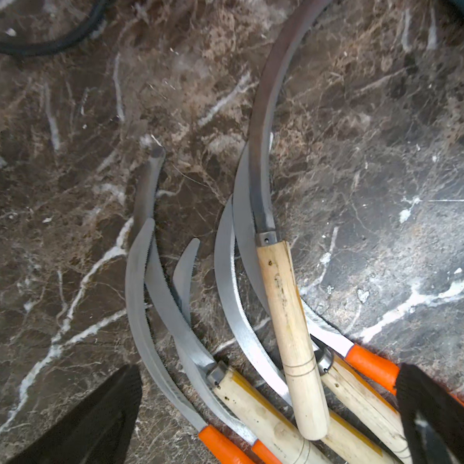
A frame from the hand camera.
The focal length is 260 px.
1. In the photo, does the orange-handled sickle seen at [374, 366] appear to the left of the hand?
no
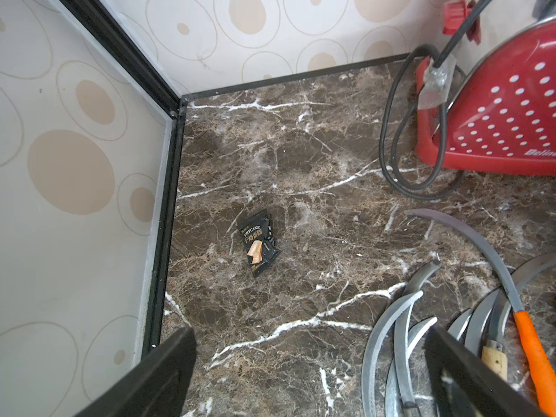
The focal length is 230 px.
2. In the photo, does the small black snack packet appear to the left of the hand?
yes
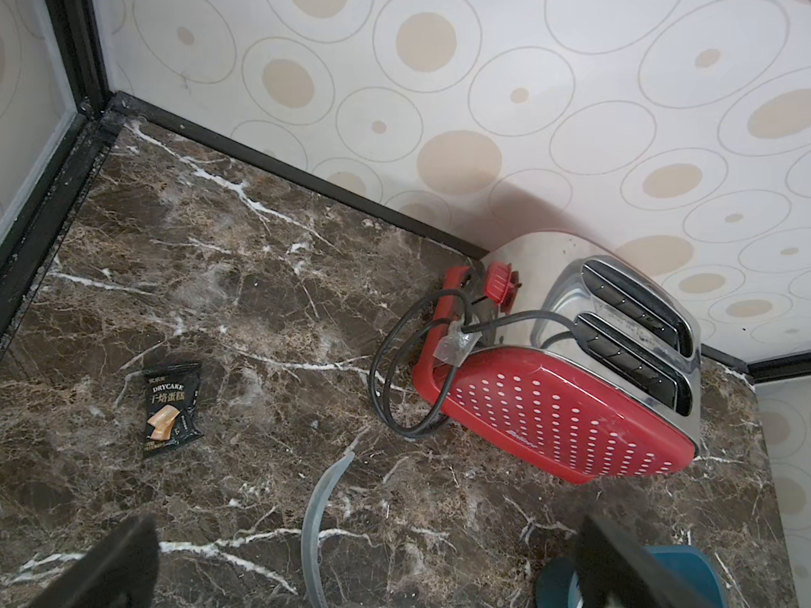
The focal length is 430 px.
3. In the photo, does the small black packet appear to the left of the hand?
yes
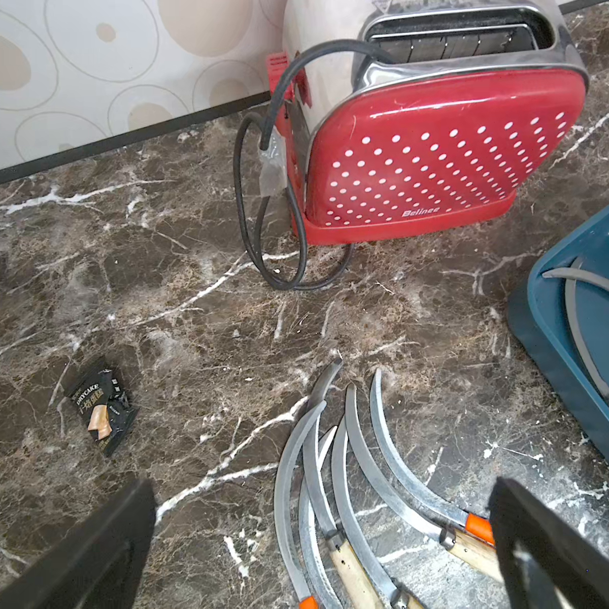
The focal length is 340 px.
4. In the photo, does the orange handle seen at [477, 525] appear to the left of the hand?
no
